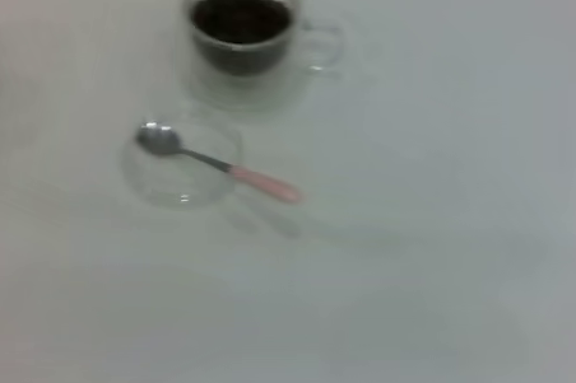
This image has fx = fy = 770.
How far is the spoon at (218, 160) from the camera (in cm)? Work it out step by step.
Physical span ≈ 12.4 cm
Edges: (138, 132), (296, 188)
Span in pixels = √((296 − 138)² + (188 − 132)²) = 168 px
Depth = focal length × physical span / span in pixels = 770 × 12.4 / 168 = 56.8 cm
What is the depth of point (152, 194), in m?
0.544
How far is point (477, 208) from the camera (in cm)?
55.9
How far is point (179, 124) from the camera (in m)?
0.576
